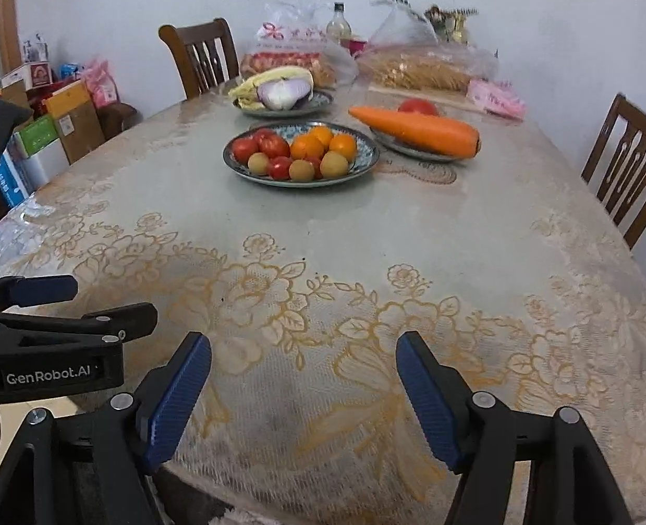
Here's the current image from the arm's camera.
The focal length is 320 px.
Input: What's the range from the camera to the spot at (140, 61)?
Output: Maybe 126.5 cm.
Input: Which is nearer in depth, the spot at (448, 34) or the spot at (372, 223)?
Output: Going with the spot at (372, 223).
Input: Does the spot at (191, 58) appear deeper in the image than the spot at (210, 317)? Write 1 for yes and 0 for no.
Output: 1
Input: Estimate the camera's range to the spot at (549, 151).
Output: The camera is 48.4 cm from the spot at (549, 151).
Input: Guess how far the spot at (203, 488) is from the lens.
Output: Somewhere near 11.9 cm.
